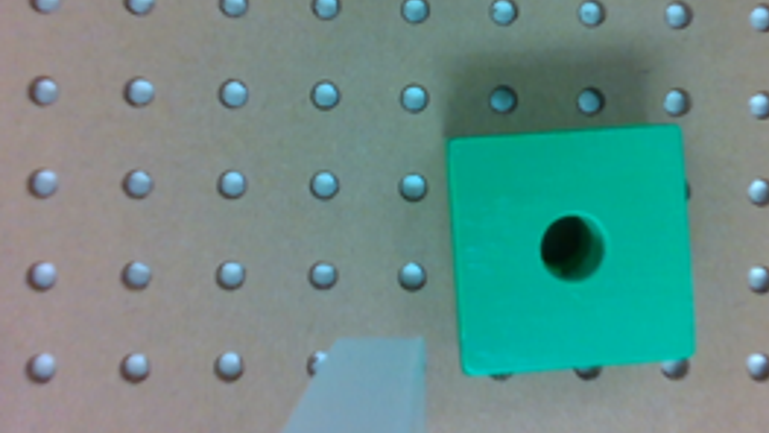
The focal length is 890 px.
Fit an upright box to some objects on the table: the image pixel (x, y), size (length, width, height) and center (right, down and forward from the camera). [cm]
green block: [571, 250], [6.0, 6.0, 3.2], [4.8, 0.7, 24.1] cm

